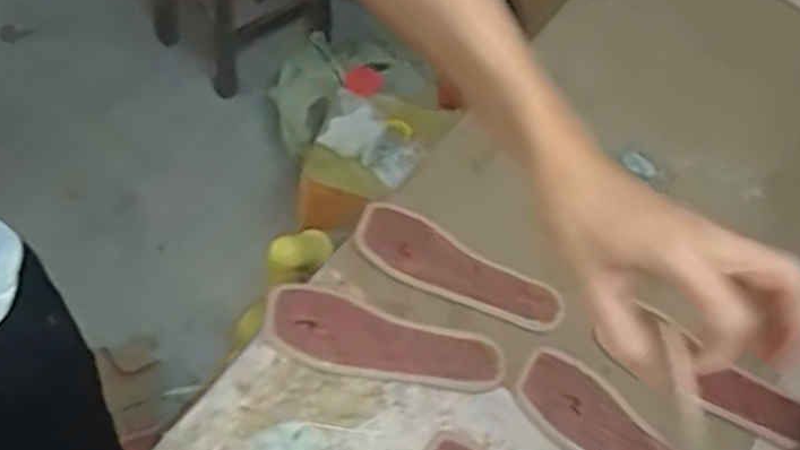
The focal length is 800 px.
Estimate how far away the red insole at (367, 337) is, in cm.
65.8
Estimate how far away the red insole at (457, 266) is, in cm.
71.7
